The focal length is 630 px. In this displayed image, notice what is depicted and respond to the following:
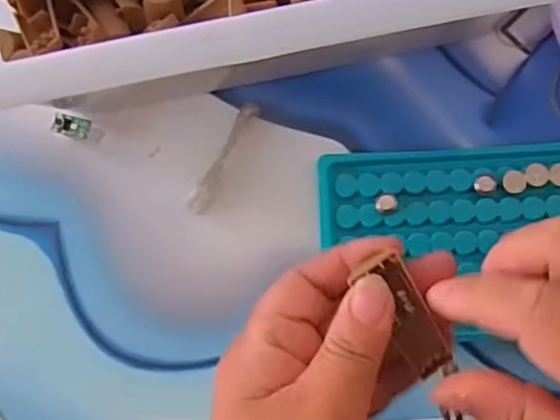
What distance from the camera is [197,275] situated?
32.5 centimetres

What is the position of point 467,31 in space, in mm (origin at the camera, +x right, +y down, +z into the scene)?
(97, -93, 318)

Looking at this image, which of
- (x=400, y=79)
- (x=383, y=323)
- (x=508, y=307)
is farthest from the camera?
(x=400, y=79)

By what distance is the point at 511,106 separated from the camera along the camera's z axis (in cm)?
31.4

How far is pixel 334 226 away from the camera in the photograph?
1.044 ft

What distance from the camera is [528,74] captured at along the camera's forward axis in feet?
1.033

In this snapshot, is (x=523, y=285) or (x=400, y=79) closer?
(x=523, y=285)

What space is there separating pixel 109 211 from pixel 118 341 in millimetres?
67

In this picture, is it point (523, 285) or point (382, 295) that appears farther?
point (382, 295)

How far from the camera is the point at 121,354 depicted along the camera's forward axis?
1.086ft

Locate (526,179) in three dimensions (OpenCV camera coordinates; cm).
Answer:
(12.1, -1.5, 30.0)

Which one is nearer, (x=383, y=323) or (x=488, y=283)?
(x=488, y=283)

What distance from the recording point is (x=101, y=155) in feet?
1.121

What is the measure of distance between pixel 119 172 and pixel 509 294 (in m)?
0.220

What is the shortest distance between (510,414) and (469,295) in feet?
0.131

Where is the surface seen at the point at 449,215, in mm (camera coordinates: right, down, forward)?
(85, 3, 311)

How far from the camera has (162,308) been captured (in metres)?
0.329

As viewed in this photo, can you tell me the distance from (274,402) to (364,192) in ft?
0.440

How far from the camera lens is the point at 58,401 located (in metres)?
0.334

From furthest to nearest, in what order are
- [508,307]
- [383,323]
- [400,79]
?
[400,79]
[383,323]
[508,307]

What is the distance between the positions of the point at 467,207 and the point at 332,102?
8.9 cm

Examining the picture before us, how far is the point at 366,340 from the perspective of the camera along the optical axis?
222 mm

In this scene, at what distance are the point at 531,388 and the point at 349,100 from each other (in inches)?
7.02
